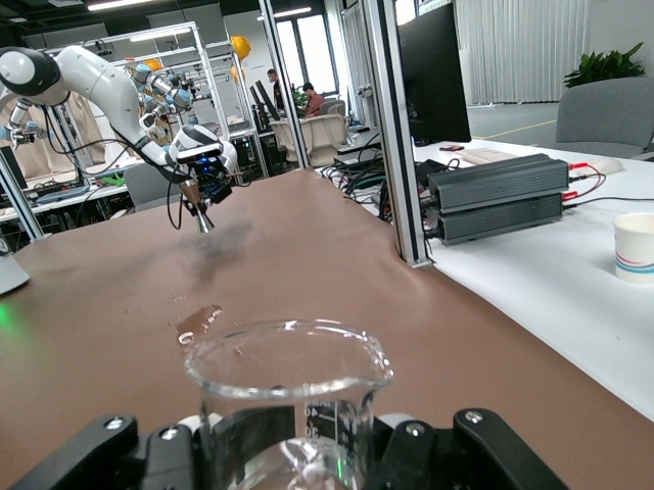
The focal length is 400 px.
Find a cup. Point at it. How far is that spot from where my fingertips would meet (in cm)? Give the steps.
Where the fingertips would meet: pixel (303, 390), depth ≈ 16.4 cm
Cup: pixel (635, 229), depth ≈ 52.6 cm
Forward = object depth − fingertip depth = 52.6 − 16.4 = 36.2 cm
Right of the fingertips ≈ 42.2 cm
Down from the fingertips ≈ -8.3 cm
Distance = √(forward² + right² + down²) = √(36.2² + 42.2² + (-8.3)²) = 56.2 cm
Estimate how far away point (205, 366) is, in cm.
12.7
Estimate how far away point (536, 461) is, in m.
0.088
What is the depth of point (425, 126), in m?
1.111
